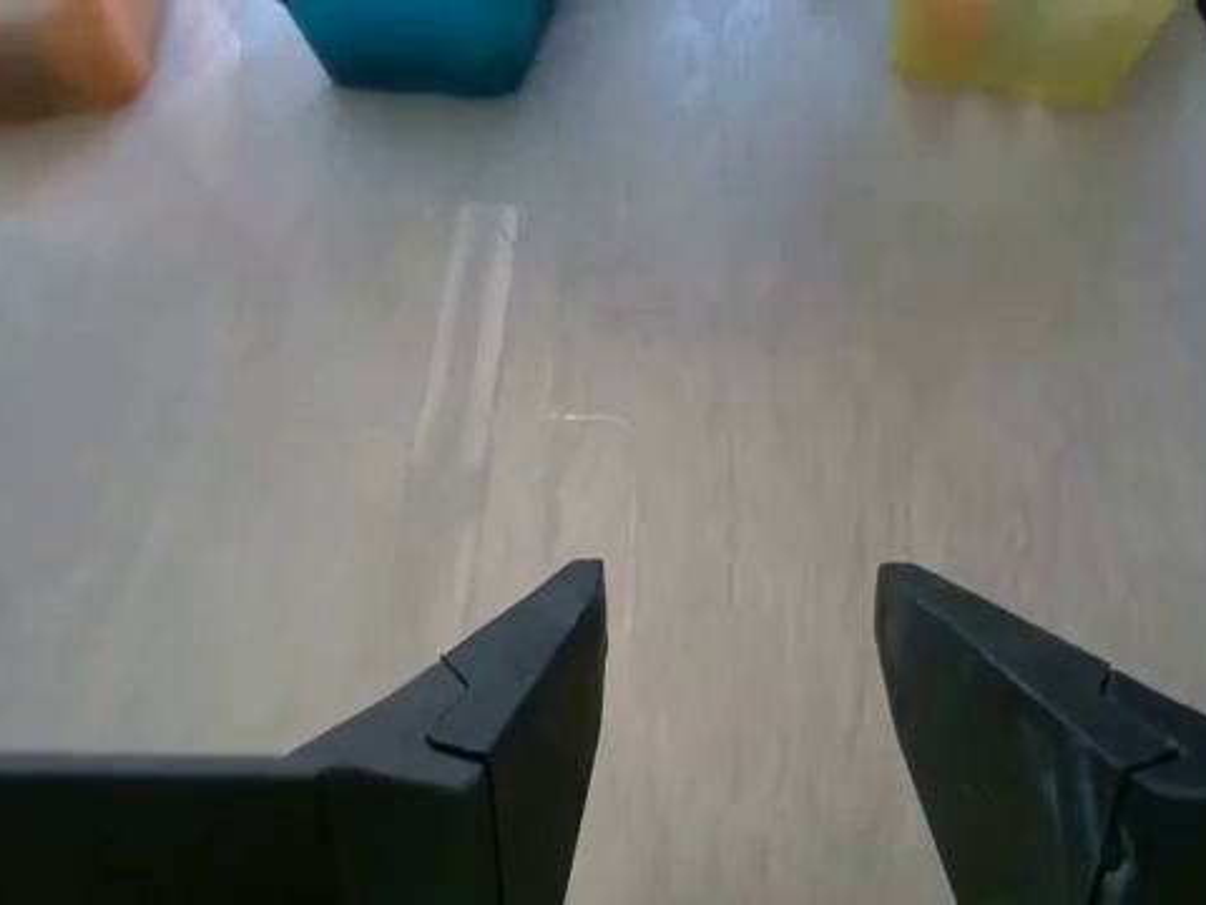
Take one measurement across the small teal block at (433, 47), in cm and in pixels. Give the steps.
Physical span: about 11.6 cm
Endpoints: (310, 47), (538, 47)
Apparent span = 538 - 310 = 228 px
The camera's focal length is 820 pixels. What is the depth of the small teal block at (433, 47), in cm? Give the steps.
Distance from the camera = focal length * physical span / apparent span = 820 * 11.6 / 228 = 41.7 cm
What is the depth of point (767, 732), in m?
0.257
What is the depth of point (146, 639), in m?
0.284
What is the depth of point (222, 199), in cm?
39.5
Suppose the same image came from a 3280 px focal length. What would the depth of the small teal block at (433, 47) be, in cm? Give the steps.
Distance from the camera = focal length * physical span / apparent span = 3280 * 11.6 / 228 = 166.9 cm
